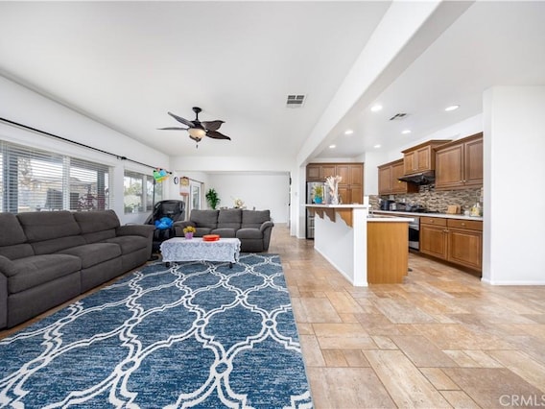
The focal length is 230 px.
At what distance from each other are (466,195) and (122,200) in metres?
6.73

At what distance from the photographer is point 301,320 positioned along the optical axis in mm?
2093

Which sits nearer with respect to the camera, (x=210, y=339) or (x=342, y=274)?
(x=210, y=339)

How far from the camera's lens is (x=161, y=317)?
2061 mm

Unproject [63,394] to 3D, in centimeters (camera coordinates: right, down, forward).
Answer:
(-114, 103, 119)

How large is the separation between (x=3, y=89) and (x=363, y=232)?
4.74m

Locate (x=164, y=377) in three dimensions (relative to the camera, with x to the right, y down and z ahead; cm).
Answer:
(-65, 103, 134)

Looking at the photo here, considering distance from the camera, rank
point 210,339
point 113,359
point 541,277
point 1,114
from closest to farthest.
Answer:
point 113,359
point 210,339
point 1,114
point 541,277

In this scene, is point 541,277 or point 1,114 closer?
point 1,114

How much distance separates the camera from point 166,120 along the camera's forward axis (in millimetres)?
4074

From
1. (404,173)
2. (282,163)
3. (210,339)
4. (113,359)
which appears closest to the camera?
(113,359)

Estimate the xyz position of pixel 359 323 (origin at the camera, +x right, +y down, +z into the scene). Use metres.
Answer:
(0.75, 1.04, 2.07)

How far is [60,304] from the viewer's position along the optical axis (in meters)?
2.27

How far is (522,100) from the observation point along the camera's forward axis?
3126 mm

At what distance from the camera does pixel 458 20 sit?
1.93 m

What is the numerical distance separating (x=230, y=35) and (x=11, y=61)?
2.43 meters

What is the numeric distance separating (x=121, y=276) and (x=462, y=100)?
554 centimetres

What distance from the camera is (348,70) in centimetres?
257

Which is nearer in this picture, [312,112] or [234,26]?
[234,26]

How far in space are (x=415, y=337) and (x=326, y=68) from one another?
2654 millimetres

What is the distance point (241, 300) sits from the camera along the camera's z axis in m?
2.49

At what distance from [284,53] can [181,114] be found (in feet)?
7.23

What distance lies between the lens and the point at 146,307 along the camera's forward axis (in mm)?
2245
